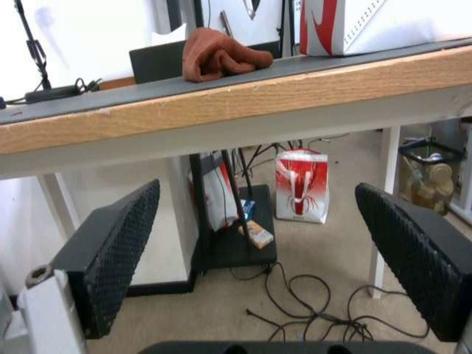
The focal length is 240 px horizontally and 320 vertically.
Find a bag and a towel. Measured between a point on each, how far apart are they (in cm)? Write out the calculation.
Bag: at (302, 193), depth ≈ 138.2 cm
Towel: at (212, 57), depth ≈ 33.9 cm
Gap across the image ≈ 46.0 cm
Depth gap = 138.2 - 33.9 = 104.3 cm
Distance = √(gap across the image² + depth gap²) = √(46.0² + 104.3²) = 114.0 cm
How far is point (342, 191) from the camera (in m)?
1.579
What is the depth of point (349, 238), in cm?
124.1
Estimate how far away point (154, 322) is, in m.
1.007
